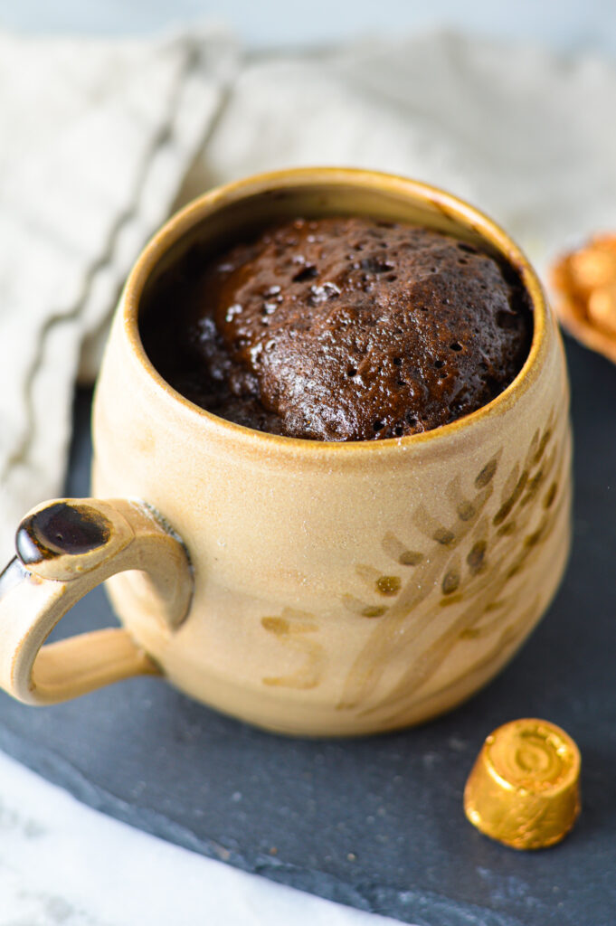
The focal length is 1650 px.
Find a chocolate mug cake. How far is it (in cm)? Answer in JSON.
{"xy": [339, 328], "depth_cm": 30.0}
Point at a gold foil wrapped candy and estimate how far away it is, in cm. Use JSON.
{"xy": [525, 785], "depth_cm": 31.4}
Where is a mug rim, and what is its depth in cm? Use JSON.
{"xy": [376, 185], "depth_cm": 33.2}
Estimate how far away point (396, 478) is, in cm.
28.0
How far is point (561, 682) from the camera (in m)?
0.352
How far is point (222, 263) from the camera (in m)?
0.328
